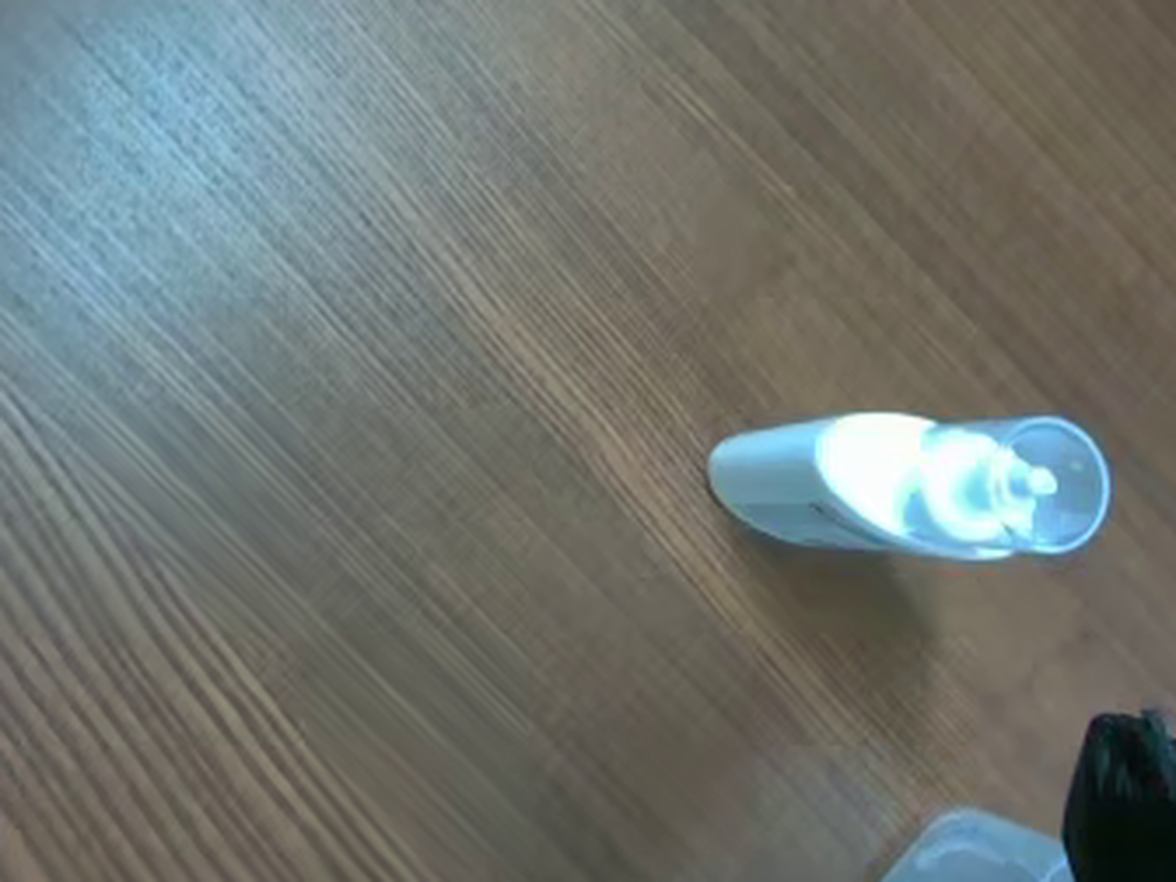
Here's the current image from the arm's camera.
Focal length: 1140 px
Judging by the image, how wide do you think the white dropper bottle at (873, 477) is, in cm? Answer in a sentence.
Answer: For the white dropper bottle at (873, 477), the width is 3.3 cm.
